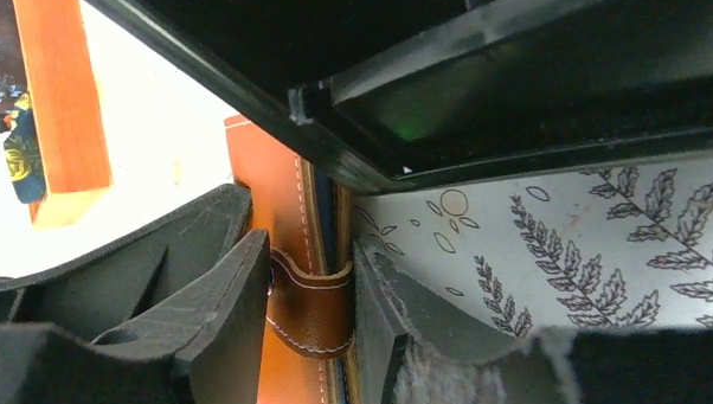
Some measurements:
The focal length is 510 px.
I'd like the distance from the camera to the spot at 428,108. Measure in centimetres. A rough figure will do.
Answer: 7 centimetres.
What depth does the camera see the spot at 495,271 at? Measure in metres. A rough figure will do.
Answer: 0.12 metres.
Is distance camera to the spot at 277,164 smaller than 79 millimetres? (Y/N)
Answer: N.
